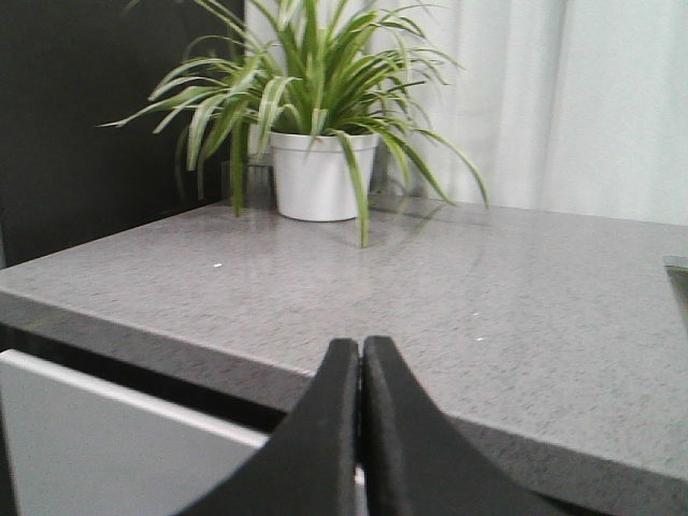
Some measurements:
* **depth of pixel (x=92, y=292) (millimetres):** 529
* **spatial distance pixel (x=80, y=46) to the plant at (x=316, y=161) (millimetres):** 347
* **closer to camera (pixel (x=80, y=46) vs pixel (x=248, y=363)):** pixel (x=248, y=363)
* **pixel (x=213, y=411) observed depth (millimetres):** 454
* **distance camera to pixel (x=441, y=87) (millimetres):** 938
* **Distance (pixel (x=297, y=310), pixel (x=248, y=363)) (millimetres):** 94
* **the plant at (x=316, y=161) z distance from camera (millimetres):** 759
